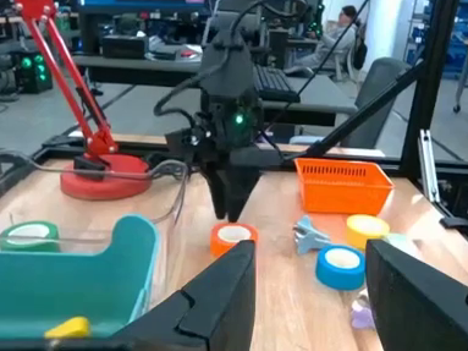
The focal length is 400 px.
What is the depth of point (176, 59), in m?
1.105
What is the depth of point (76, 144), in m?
0.792
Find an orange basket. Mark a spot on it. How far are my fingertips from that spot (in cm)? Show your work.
Where the fingertips would meet: pixel (308, 253), depth: about 11.0 cm
Orange basket: pixel (346, 186), depth: about 63.4 cm
Ahead = object depth - fingertip depth = 63.4 - 11.0 = 52.4 cm
Right of the fingertips: about 10.9 cm
Down from the fingertips: about -1.5 cm
Total distance = sqrt(ahead^2 + right^2 + down^2) = sqrt(52.4^2 + 10.9^2 + (-1.5)^2) = 53.5 cm
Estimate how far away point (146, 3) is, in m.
1.177
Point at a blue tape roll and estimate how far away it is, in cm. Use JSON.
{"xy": [340, 267], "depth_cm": 47.1}
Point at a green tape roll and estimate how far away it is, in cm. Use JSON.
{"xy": [39, 229], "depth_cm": 48.0}
